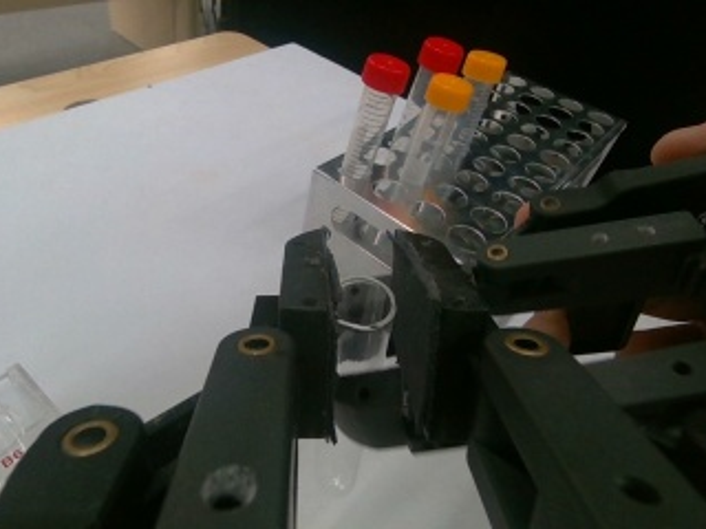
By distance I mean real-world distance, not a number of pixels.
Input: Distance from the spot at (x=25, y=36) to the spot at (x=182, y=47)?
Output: About 1.924 m.
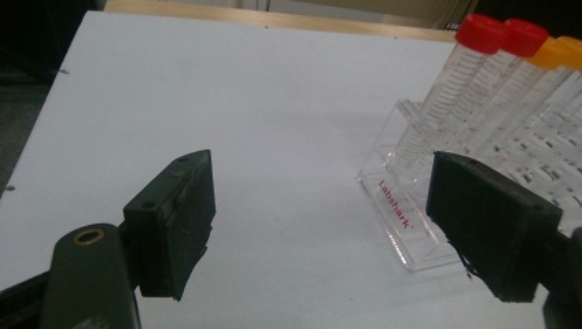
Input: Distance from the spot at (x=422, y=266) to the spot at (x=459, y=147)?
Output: About 0.079 m.
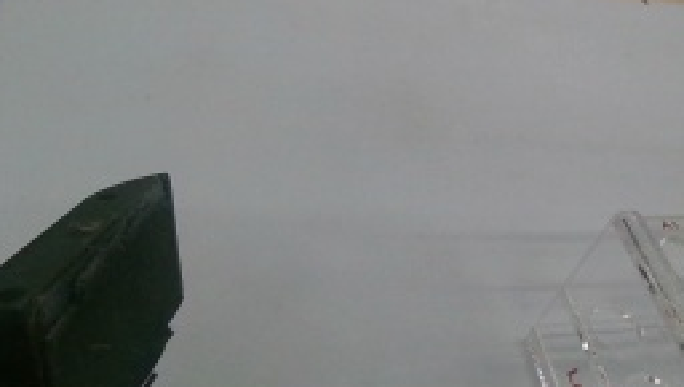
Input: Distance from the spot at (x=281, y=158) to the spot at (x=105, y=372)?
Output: About 0.188 m.
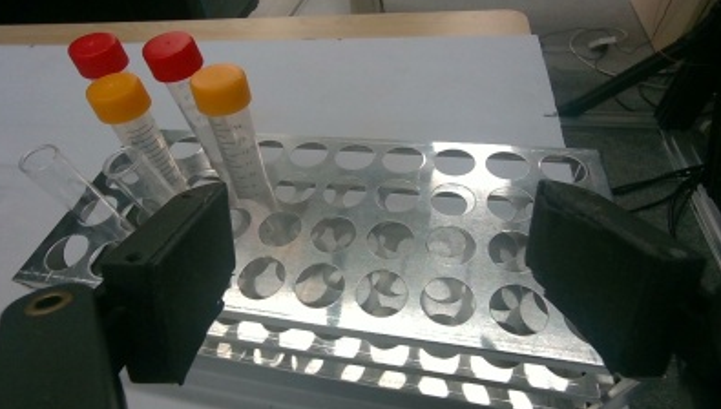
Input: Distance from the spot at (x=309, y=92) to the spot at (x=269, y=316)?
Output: About 0.265 m.
